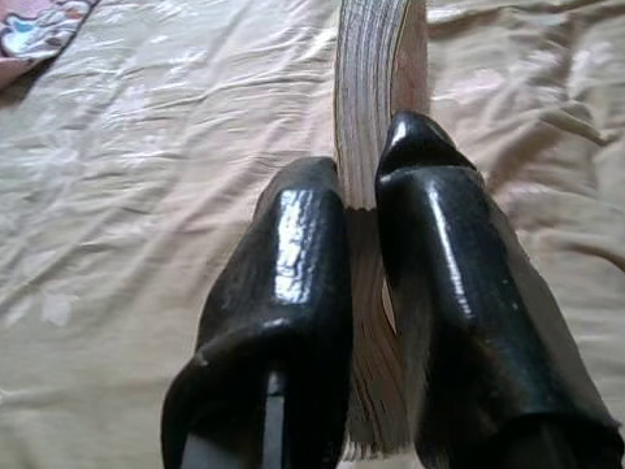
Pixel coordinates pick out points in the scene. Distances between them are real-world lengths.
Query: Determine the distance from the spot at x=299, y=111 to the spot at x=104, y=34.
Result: 42.6cm
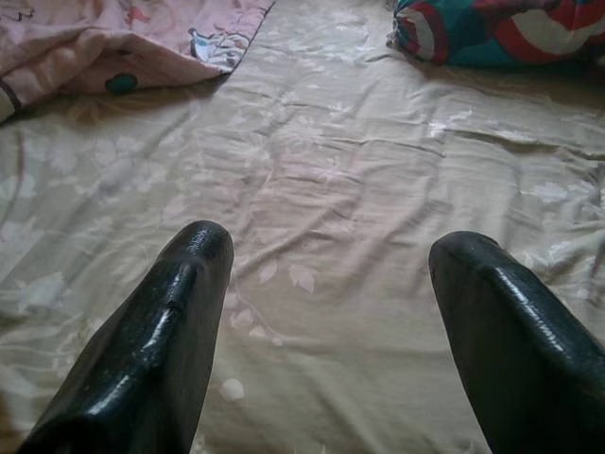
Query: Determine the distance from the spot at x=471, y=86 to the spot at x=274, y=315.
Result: 71.9cm
